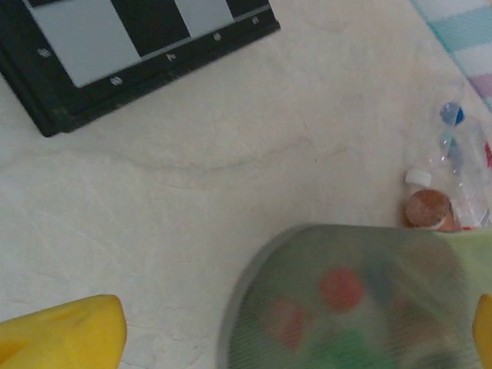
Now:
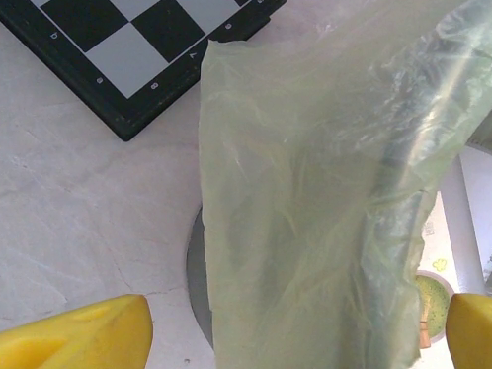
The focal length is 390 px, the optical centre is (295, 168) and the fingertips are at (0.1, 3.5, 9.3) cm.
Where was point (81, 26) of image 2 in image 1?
out of view
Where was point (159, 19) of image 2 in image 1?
[142, 1]
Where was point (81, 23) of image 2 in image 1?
out of view
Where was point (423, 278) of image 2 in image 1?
out of view
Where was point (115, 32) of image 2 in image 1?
out of view
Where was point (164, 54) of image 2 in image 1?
[137, 46]
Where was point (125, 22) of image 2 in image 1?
out of view
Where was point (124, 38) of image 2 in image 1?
[93, 9]
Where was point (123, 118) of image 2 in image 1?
[64, 111]
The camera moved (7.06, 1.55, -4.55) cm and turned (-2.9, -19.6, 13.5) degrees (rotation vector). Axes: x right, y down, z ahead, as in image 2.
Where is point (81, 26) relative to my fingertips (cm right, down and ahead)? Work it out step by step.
Same point in image 1: out of view, so can't triangulate
Depth ≈ 26.9 cm
Right of the camera ≈ -15.0 cm
Down from the camera ≈ -9.9 cm
Offset = (right, down, depth) - fingertips = (-15.0, -9.9, 26.9) - (0.1, 3.5, 9.3) = (-15.1, -13.4, 17.6) cm
Would closing now pinch that exact spot? no
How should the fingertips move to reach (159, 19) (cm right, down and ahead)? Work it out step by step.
Same point in image 1: (142, 1)
Lens distortion: small
With the camera's turn undone = (142, 1) rotated by (2.9, 19.6, -13.5) degrees = (246, 15)
Parallax in x = 246 - 159 = 87 px
Pixels from centre = 246 - 295 = -49 px
Depth = (focal length * move right - pixels from centre * move ahead) / parallax = (390 * 7.06 - (-49) * (-4.55)) / 87 = (2753.4 - 222.95) / 87 = 2530.45 / 87 = 29.1 cm
Right of the camera ≈ -10.3 cm
Down from the camera ≈ -11.2 cm
Offset = (right, down, depth) - fingertips = (-10.3, -11.2, 29.1) - (0.1, 3.5, 9.3) = (-10.4, -14.7, 19.8) cm
Would closing now pinch that exact spot? no
